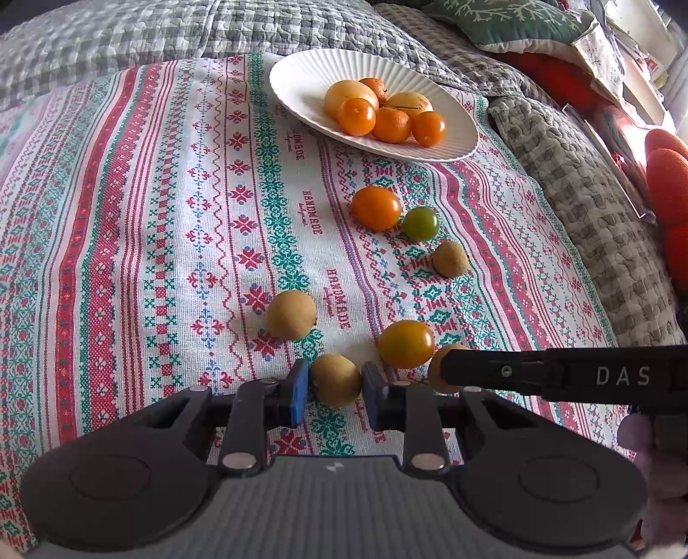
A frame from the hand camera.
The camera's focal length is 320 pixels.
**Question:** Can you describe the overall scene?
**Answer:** A black gripper reaches over a cloth printed with colourful bands of patterns, where small round fruits are scattered. A plate holding more items sits further back. Around the cloth there is checked fabric, with a cushion and some red items towards the upper right.

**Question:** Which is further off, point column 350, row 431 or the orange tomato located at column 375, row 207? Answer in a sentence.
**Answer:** The farther one is the orange tomato located at column 375, row 207.

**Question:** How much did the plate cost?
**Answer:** The photo can't tell me that.

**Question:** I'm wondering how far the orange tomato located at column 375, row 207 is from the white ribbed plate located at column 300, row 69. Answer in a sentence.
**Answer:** It comes to 7.4 in.

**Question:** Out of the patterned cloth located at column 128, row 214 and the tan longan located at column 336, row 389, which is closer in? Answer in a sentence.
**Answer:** The tan longan is closest.

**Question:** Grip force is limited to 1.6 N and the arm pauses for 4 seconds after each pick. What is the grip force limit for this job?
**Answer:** 1.6 N

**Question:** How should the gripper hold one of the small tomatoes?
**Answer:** Close the jaws slowly and use only light force, so the skin doesn't split or the fruit roll away.

